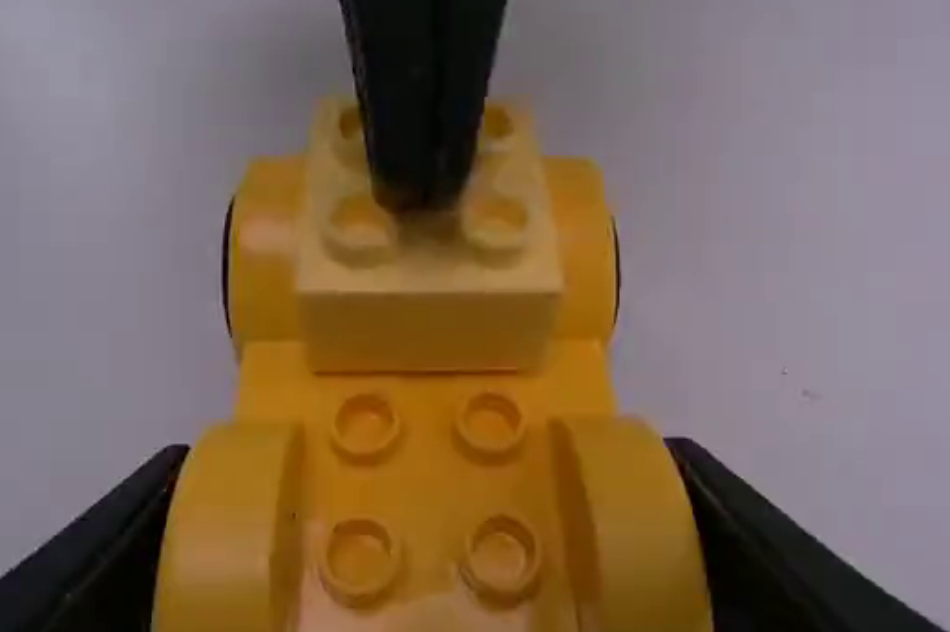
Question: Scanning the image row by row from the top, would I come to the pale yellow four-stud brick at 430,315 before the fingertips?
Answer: yes

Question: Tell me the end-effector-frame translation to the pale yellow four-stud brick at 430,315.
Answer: 0.1cm to the left, 2.3cm up, 0.5cm forward

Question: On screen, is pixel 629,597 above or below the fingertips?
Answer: below

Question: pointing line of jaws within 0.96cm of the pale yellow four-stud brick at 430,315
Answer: no

